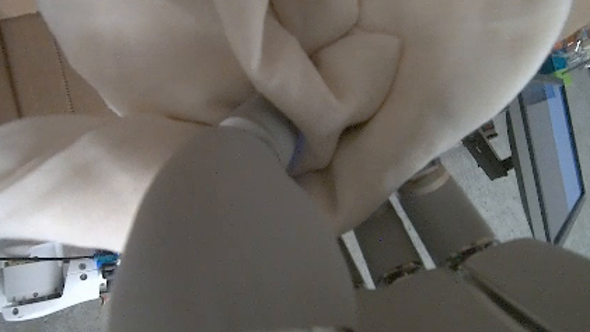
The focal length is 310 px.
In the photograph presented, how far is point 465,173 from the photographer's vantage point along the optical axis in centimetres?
136.2

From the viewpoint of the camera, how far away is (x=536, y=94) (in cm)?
81.7

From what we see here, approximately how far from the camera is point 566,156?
39.10 inches

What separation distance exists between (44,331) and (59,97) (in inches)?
28.25

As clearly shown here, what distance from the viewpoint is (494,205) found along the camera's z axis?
1.377m

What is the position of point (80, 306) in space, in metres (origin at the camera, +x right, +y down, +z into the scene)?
(-0.520, 0.310, 0.669)

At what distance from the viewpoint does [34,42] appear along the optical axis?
20.7cm

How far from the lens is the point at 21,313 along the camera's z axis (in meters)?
0.341

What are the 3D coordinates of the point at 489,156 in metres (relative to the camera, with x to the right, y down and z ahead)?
(0.516, -0.017, 0.903)

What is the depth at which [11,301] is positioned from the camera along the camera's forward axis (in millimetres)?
340

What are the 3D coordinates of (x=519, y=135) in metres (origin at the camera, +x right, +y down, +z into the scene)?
(0.455, -0.052, 0.703)

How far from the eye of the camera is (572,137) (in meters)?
1.114

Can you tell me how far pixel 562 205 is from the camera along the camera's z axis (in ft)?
2.754
